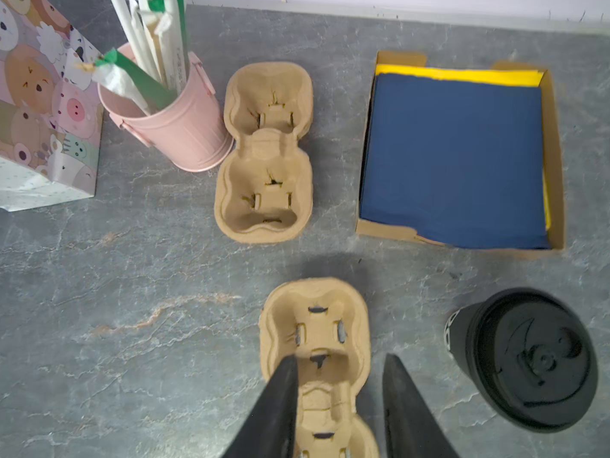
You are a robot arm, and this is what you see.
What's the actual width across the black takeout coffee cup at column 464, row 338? 3.3 inches
